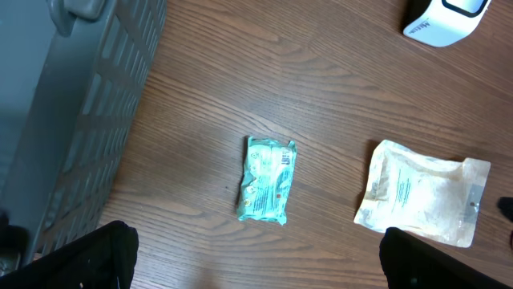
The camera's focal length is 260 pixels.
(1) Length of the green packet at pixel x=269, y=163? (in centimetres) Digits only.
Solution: 11.6
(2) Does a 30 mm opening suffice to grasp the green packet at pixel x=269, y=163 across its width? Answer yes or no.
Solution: No.
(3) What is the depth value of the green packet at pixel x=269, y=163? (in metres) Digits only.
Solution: 0.376
